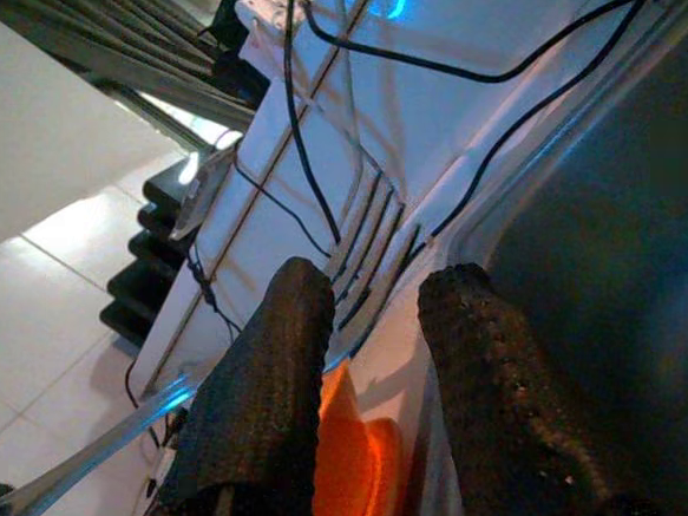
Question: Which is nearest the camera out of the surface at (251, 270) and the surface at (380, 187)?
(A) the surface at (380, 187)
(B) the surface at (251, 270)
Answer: (A)

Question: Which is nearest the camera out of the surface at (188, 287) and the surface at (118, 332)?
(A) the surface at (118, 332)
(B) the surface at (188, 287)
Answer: (B)

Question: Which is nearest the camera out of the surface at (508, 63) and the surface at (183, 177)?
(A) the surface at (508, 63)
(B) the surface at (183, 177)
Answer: (A)

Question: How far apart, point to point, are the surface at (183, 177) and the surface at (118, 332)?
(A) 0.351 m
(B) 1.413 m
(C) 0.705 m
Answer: (A)

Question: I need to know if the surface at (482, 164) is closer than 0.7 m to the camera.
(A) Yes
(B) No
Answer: (A)

